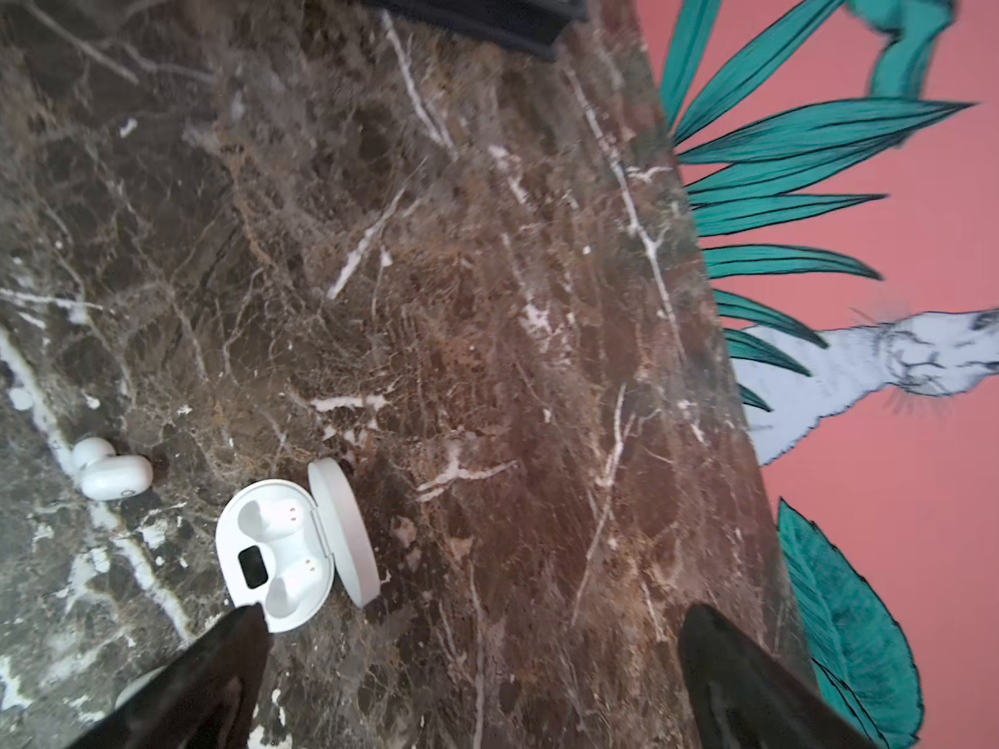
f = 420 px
Prompt: Would moving the gripper ahead by 17 cm leave its fingertips short of the white charging case near (261,550)? (yes/no)
Response: No.

Prompt: To open up space between the gripper and the white charging case near (261,550), which way should the gripper move sideways?
Response: Right.

Prompt: Going by the photo, to move the pale white earbud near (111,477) to where the white charging case near (261,550) is, would you go right or left?
Response: Right.

